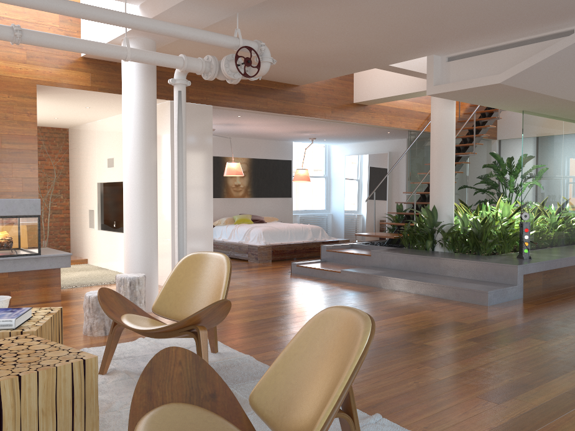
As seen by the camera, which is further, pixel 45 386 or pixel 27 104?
pixel 27 104

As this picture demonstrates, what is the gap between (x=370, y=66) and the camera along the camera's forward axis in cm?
677

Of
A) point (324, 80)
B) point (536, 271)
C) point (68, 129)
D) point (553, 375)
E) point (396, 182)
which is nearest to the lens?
point (553, 375)

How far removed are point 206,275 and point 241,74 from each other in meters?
1.96

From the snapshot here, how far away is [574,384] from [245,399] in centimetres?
199

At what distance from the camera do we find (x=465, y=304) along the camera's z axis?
575 centimetres

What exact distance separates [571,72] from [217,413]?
17.8 ft

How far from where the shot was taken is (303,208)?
1317cm

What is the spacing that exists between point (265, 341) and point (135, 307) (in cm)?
111

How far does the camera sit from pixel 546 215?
7924mm

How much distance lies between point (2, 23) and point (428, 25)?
13.5ft

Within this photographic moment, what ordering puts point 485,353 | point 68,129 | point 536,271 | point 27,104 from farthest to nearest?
point 68,129 → point 536,271 → point 27,104 → point 485,353

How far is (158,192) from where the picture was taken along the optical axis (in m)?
6.88

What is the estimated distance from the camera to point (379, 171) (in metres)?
12.3

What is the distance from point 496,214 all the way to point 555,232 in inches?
37.3

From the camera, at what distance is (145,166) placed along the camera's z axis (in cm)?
525

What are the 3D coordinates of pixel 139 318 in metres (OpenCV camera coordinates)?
(-0.93, 0.65, 3.44)

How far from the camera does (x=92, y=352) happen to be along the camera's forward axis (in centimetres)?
391

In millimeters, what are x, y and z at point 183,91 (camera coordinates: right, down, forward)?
(-915, -1092, 4846)

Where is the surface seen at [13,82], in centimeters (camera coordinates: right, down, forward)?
(-274, -133, 547)

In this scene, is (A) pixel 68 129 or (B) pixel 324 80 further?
(A) pixel 68 129

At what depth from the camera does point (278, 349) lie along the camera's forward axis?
4.04 metres

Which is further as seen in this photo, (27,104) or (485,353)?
(27,104)
